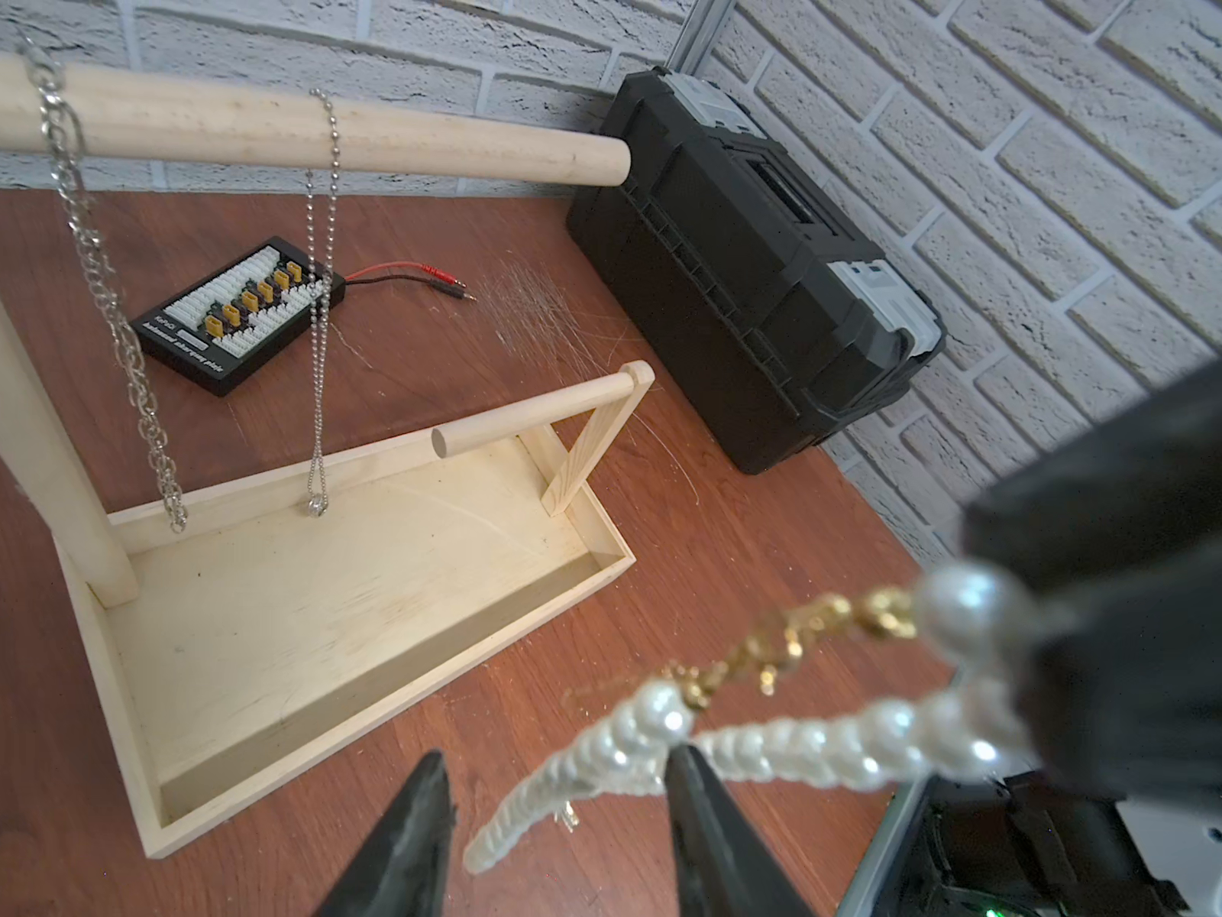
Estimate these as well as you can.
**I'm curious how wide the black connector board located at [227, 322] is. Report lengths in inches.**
About 3.1 inches, judging by the image.

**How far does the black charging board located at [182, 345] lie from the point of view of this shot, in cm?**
Somewhere near 34.6 centimeters.

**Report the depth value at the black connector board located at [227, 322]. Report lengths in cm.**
Estimated at 37.4 centimeters.

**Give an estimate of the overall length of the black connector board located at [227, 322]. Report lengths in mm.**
Estimated 136 millimeters.

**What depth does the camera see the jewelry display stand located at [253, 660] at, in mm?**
It's about 285 millimeters away.

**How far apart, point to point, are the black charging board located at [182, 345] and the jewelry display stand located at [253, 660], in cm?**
20.6 centimeters or so.

